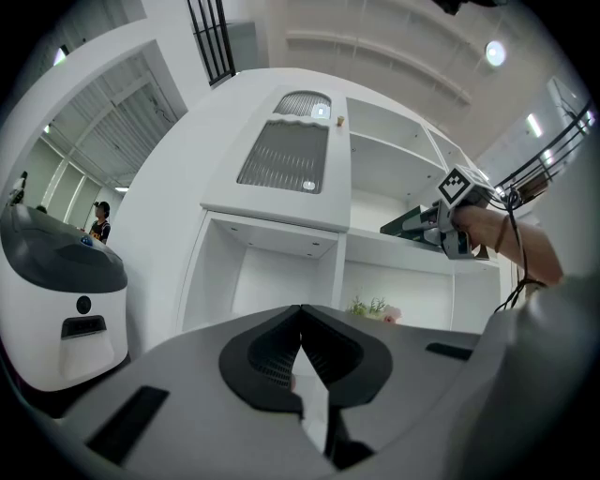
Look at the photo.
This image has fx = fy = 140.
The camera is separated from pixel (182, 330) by 19.2 centimeters.
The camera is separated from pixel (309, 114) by 35.5 centimeters.
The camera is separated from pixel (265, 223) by 25.7 centimeters.
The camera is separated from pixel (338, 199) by 25.9 centimeters.
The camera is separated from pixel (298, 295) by 44.1 centimeters.
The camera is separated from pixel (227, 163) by 28.1 centimeters.
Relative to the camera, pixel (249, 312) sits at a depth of 42.1 centimeters.
